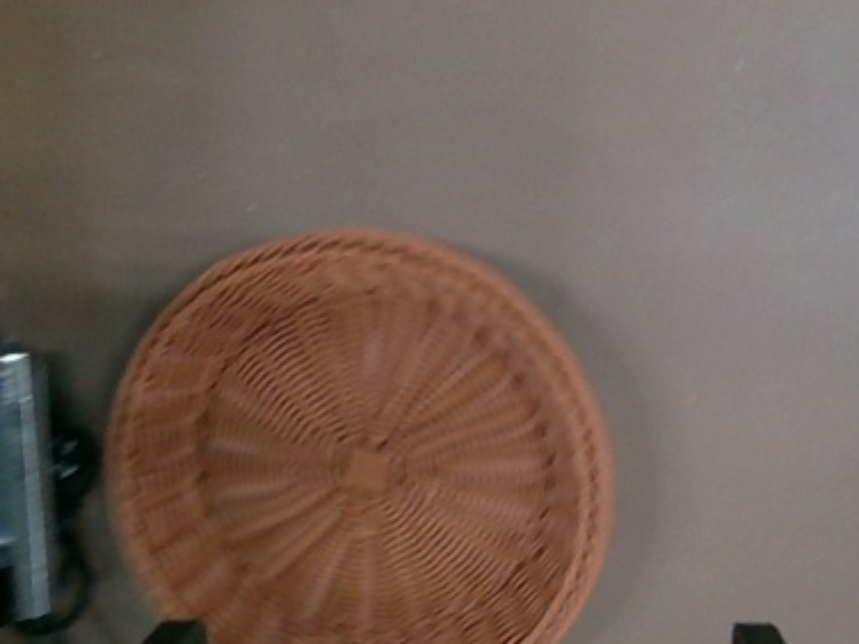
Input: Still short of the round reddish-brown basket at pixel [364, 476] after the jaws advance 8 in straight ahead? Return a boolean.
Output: true
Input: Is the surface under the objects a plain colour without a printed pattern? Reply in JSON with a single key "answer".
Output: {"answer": "yes"}
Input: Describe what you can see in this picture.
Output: An empty woven basket sits on a plain greyish-brown surface, with part of a silvery object and something black at the left edge.
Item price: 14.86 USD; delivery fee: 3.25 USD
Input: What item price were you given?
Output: 14.86 USD
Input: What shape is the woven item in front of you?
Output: It is round.
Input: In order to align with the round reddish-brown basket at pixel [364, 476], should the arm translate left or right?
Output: left
